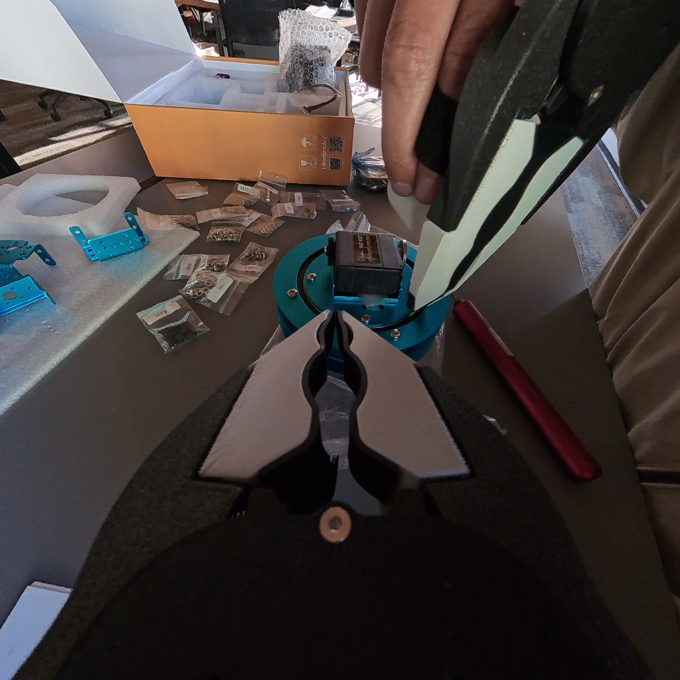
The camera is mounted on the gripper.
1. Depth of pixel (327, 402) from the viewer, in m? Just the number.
0.220
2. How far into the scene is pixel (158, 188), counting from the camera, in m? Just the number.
0.398
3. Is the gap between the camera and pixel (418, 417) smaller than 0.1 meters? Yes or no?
yes
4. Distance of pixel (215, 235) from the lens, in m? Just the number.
0.336
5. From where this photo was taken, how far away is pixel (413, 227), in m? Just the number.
0.151
